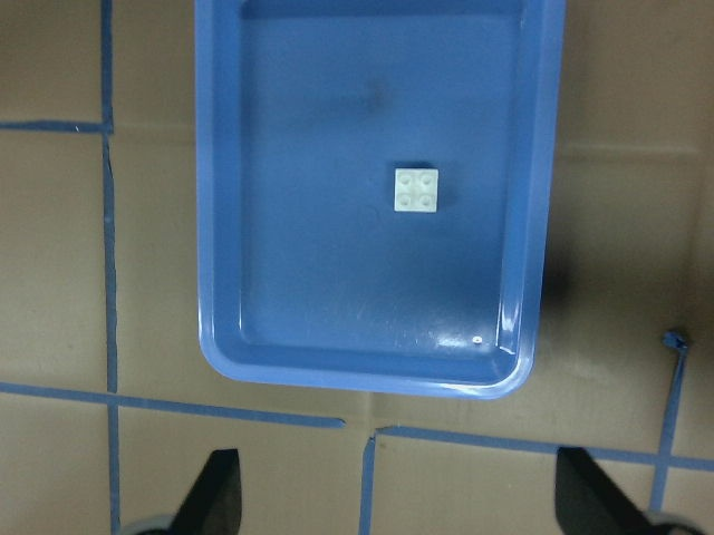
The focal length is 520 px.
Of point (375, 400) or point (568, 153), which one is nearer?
point (568, 153)

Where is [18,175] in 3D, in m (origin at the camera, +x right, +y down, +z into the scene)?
(-0.304, -0.084, 0.459)

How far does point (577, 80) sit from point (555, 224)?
107 millimetres

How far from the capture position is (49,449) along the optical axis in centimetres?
49.8

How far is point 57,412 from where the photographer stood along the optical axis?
1.609 ft

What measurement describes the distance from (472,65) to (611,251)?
0.584 ft

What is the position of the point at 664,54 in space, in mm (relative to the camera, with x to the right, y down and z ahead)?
(220, -156, 372)

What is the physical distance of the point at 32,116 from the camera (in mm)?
448

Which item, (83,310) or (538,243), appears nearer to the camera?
(538,243)

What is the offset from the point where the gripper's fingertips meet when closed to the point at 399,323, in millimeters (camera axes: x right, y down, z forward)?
(21, -12, 270)

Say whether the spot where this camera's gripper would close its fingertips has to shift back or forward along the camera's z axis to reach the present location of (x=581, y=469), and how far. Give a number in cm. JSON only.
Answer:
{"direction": "back", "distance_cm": 3.0}

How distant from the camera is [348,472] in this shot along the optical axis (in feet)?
1.506

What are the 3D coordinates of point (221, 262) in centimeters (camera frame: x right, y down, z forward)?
(-11.1, -0.6, 41.7)

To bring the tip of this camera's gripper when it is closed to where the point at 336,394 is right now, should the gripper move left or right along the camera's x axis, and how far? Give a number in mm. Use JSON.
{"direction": "left", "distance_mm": 33}

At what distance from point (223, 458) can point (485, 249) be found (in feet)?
1.025

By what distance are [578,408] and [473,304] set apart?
0.396 ft

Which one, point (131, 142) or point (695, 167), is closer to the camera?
point (695, 167)

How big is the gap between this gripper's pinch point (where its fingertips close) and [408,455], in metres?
0.308

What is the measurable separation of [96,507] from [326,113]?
0.433m

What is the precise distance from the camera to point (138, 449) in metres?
0.484

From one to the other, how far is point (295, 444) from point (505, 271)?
0.238 metres

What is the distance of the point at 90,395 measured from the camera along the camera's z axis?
48.3 centimetres

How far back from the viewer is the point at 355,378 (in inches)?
16.28

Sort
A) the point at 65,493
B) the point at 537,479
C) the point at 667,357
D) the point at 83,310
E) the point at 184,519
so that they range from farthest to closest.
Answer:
the point at 65,493 > the point at 83,310 > the point at 537,479 > the point at 667,357 > the point at 184,519

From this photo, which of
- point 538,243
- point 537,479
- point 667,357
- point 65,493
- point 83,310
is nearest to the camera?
point 538,243

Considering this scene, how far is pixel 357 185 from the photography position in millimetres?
417

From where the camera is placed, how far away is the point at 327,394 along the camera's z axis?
450mm
